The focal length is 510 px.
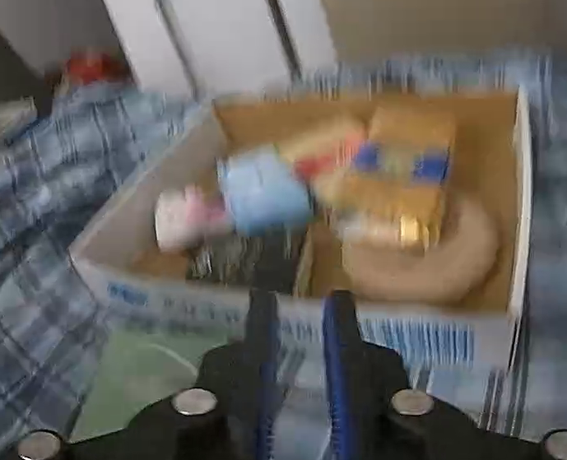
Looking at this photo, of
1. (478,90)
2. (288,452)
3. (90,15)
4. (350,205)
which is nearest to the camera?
(288,452)

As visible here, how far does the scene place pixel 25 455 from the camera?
0.068m

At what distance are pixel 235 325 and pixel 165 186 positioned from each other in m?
0.146

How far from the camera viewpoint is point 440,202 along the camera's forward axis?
0.245 metres

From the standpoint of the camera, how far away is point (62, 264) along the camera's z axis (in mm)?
350

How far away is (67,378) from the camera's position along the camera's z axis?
27.1cm

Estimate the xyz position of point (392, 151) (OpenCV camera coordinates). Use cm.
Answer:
(6.1, -4.3, 27.5)

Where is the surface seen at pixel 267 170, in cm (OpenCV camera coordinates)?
(-1.0, -3.8, 32.2)

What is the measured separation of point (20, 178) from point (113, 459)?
440mm

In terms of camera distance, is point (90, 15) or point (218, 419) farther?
point (90, 15)

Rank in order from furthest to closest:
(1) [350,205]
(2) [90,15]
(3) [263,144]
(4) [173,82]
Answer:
(2) [90,15] → (4) [173,82] → (3) [263,144] → (1) [350,205]

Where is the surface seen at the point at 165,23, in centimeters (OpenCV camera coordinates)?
(-44.3, -75.8, 173.2)

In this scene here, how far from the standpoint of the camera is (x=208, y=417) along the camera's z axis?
81 mm

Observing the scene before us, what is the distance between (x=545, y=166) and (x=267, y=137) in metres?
0.210

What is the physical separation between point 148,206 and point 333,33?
92.5cm

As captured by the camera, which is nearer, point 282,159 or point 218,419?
point 218,419

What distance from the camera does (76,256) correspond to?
28.5cm

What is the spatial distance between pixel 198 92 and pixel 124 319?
1.742 m

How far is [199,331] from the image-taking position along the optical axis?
26.7 cm

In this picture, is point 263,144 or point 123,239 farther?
point 263,144

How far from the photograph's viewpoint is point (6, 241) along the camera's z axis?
1.212 ft

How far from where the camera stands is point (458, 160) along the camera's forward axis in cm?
31.4

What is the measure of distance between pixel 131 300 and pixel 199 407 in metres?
0.208
